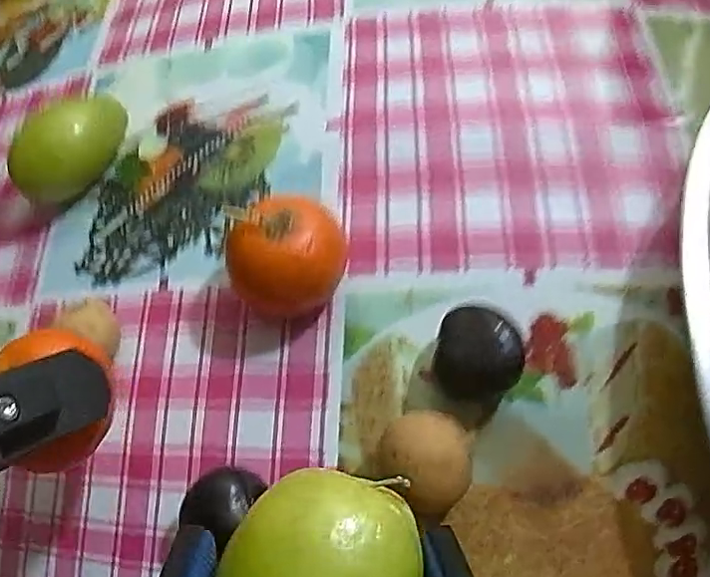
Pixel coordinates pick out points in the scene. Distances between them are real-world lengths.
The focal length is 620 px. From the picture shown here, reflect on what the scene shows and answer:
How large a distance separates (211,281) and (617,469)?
0.14 meters

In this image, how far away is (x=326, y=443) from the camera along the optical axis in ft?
0.57

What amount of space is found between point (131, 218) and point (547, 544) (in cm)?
18.6

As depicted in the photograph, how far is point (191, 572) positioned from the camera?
9.4cm

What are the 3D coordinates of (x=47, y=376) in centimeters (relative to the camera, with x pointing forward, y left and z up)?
(11.5, 6.4, -1.7)

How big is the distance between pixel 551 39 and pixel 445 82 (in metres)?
0.05

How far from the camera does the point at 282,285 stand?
0.565 ft

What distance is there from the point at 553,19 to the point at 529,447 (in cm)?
17.2

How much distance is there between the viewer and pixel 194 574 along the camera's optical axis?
0.311ft

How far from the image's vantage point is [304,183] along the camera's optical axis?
0.704 ft

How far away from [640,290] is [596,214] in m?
0.03

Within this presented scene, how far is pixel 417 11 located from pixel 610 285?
14.1 cm

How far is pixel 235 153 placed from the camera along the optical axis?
0.23m

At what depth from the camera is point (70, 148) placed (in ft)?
0.70

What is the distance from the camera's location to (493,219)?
0.638ft

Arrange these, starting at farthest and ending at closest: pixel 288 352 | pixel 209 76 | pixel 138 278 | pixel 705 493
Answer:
pixel 209 76 > pixel 138 278 > pixel 288 352 > pixel 705 493

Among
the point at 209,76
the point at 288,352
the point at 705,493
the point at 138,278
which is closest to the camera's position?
the point at 705,493

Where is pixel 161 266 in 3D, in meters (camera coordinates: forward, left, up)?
(0.213, 0.069, 0.009)

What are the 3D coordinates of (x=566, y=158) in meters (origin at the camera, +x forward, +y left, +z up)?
(0.199, -0.073, 0.046)

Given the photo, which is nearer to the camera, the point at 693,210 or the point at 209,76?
the point at 693,210

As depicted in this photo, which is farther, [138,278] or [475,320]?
[138,278]

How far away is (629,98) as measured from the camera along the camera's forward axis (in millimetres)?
205

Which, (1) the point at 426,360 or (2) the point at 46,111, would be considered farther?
(2) the point at 46,111
